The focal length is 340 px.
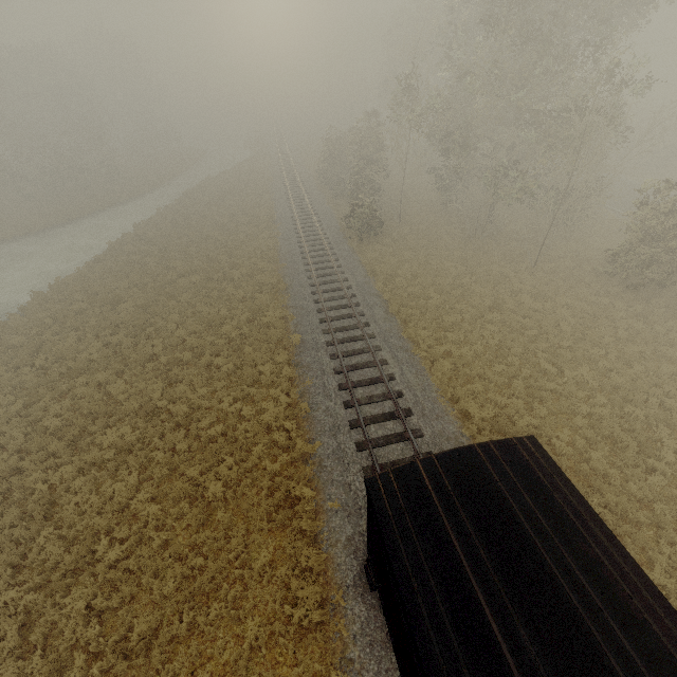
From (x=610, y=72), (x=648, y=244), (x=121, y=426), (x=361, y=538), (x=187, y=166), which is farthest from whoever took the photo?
(x=187, y=166)

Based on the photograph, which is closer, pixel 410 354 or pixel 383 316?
pixel 410 354

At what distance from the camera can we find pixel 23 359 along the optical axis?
17281 millimetres

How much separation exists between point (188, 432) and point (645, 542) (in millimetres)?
15754

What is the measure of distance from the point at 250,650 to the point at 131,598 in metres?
3.81

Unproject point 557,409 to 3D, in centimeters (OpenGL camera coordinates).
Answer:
(890, -289, -1372)

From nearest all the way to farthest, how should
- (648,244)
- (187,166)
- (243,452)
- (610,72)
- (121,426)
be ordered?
1. (243,452)
2. (121,426)
3. (610,72)
4. (648,244)
5. (187,166)

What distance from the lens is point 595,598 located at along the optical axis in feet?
14.7

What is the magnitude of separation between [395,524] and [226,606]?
6934mm

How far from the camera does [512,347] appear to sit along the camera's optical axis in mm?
16766

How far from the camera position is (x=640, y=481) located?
1091cm

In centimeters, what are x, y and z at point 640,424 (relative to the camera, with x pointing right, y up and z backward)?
(1114, -318, -1248)

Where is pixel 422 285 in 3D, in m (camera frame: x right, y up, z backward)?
(5.36, 3.41, -21.58)

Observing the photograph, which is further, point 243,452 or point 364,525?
point 243,452

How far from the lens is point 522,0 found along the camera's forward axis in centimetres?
1631

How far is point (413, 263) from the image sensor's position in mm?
23547

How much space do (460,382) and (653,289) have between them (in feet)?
46.7

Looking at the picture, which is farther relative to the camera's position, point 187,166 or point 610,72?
point 187,166

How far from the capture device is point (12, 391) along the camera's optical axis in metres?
16.2
